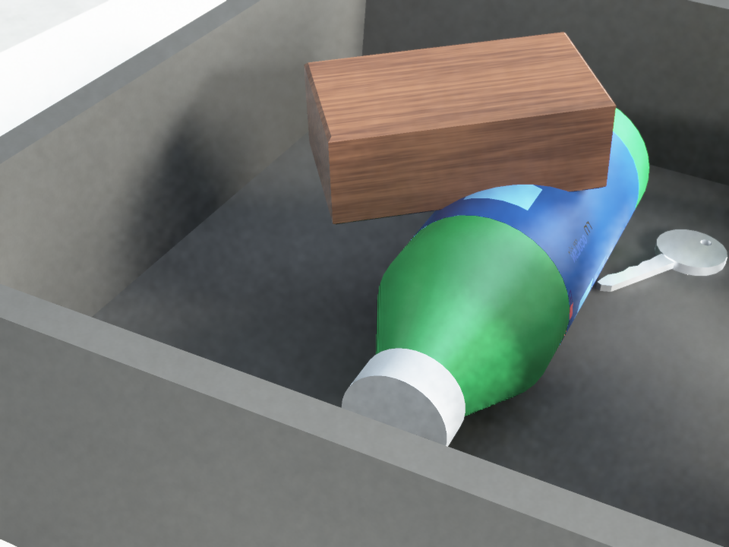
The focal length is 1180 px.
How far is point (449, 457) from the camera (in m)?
0.23
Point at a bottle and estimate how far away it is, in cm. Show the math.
Position in the image: (490, 295)
Edges: (422, 226), (577, 312)
Size in pixels = √((577 − 422)² + (312 − 226)²) = 177 px
Real size ≈ 5.3 cm
Depth = focal length × real size ÷ size in pixels = 1180 × 5.3 ÷ 177 = 35.3 cm
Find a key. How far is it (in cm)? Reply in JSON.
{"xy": [674, 256], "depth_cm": 42.7}
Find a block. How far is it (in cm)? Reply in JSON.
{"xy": [455, 124], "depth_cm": 34.1}
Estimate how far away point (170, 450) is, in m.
0.26
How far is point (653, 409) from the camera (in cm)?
36.1
